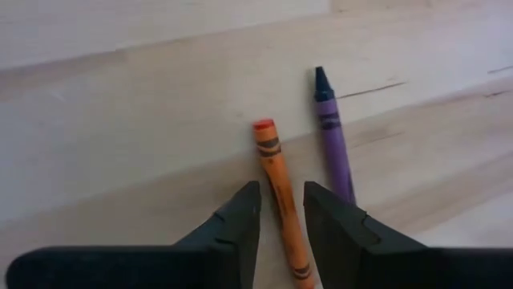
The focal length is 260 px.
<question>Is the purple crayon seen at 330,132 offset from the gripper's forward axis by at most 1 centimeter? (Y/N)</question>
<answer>N</answer>
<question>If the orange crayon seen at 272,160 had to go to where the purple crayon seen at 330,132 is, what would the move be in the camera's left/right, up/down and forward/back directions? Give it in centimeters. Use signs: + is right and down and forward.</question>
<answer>[2.5, -1.1, 0.8]</answer>
